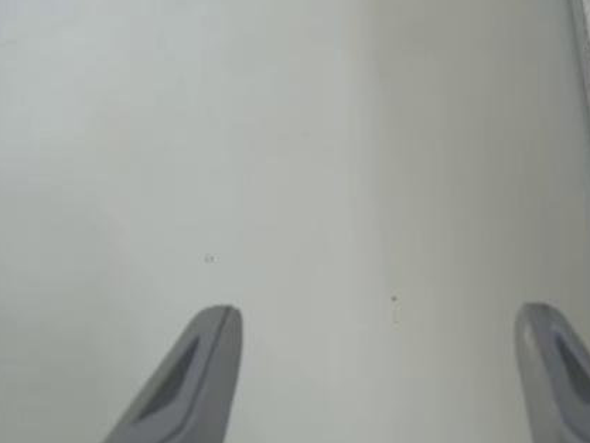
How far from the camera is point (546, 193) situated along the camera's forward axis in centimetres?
35.6

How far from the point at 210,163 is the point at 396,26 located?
0.456ft

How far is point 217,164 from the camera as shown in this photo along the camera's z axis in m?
0.390

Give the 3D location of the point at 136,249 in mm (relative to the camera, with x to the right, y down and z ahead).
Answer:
(-81, 15, 372)

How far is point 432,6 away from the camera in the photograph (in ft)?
1.382

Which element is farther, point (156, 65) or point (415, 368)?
point (156, 65)

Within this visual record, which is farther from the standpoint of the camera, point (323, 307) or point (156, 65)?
point (156, 65)

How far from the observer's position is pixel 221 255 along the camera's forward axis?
0.365m

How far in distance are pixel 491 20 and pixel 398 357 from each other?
0.705ft

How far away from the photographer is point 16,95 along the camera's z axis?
424mm

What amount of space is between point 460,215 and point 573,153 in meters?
0.073

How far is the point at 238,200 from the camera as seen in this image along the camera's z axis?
37.9 cm

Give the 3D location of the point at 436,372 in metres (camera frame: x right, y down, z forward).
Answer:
(0.069, 0.073, 0.323)

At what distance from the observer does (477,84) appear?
1.288 ft

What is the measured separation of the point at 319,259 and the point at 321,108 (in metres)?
0.093

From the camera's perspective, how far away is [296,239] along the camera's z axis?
0.364m

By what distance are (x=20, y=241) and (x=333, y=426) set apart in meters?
0.192

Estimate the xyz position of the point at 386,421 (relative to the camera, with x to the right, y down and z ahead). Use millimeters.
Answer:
(43, 95, 316)

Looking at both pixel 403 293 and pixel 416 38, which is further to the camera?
pixel 416 38

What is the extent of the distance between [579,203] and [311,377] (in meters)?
0.169

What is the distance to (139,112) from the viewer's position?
0.411 m
